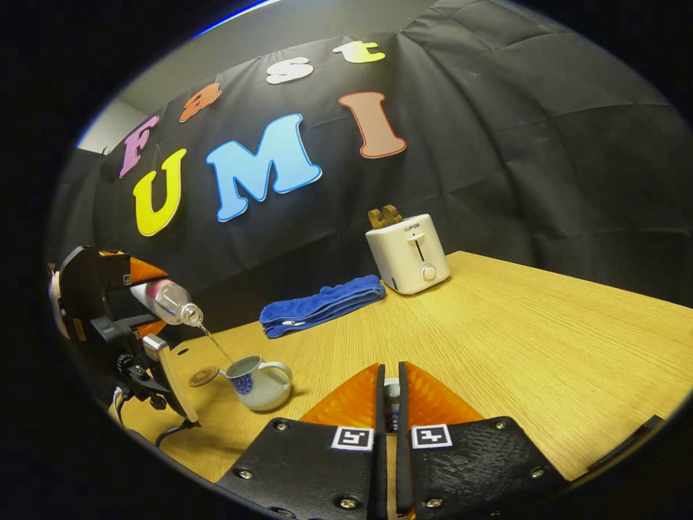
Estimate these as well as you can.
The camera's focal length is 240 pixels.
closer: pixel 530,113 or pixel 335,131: pixel 530,113
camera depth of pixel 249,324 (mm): 701
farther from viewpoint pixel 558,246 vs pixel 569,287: pixel 558,246
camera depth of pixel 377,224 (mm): 548
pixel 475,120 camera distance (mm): 532
